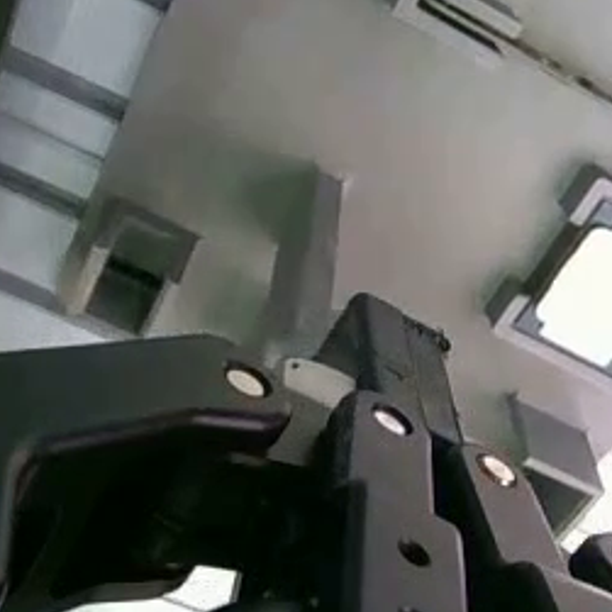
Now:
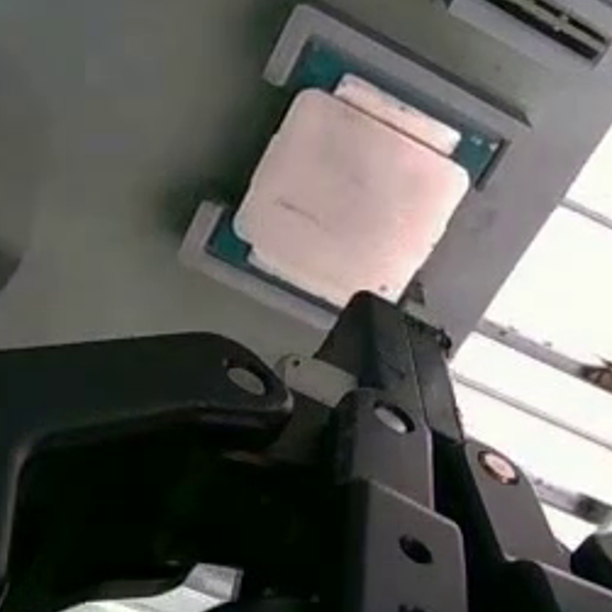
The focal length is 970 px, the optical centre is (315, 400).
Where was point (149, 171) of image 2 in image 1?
[472, 273]
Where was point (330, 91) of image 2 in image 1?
[611, 229]
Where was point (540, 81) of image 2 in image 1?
out of view
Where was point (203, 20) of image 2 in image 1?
[524, 181]
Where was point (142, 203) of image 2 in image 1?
[464, 293]
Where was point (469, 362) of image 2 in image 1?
out of view
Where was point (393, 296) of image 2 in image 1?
out of view
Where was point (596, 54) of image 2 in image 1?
out of view
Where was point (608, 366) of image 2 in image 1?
out of view
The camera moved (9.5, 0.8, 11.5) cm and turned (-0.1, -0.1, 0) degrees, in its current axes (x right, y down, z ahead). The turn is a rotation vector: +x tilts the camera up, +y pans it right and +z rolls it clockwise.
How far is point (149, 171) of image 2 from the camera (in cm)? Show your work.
Match in image 1: (472, 273)
Lens distortion: small
Without the rotation = (472, 273) rotated by (0.1, 0.1, 0) degrees = (474, 271)
Disparity in x = 474 - 149 = 325 px
Pixels from centre = 474 - 315 = 159 px
Depth = (focal length × move right - pixels from centre × move ahead) / disparity = (970 × 9.5 - 159 × 11.5) / 325 = (9215 - 1828.5) / 325 = 7386.5 / 325 = 22.7 cm
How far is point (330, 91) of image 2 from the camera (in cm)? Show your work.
Match in image 1: (611, 229)
Lens distortion: small
Without the rotation = (611, 229) rotated by (0.1, 0.1, 0) degrees = (613, 227)
Disparity in x = 613 - 330 = 283 px
Pixels from centre = 613 - 315 = 298 px
Depth = (focal length × move right - pixels from centre × move ahead) / disparity = (970 × 9.5 - 298 × 11.5) / 283 = (9215 - 3427) / 283 = 5788 / 283 = 20.5 cm
